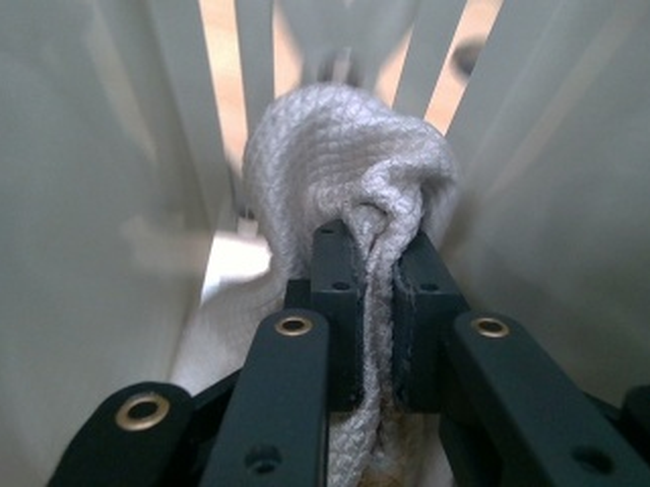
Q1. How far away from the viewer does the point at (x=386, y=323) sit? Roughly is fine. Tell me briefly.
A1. The camera is separated from the point at (x=386, y=323) by 9 cm.

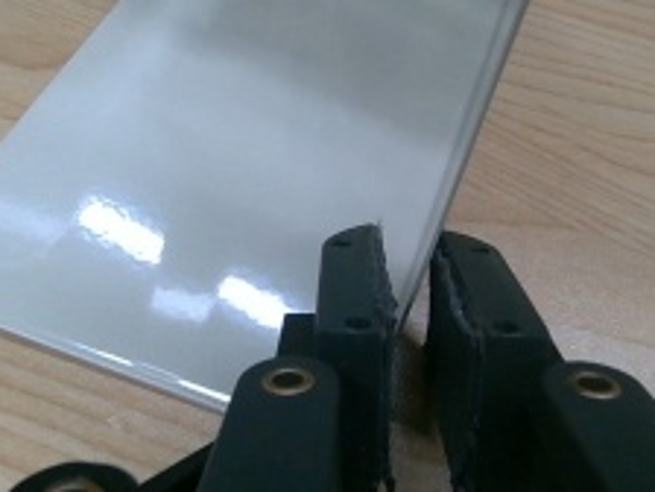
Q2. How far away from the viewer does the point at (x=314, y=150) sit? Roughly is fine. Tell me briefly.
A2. The camera is separated from the point at (x=314, y=150) by 12 cm.

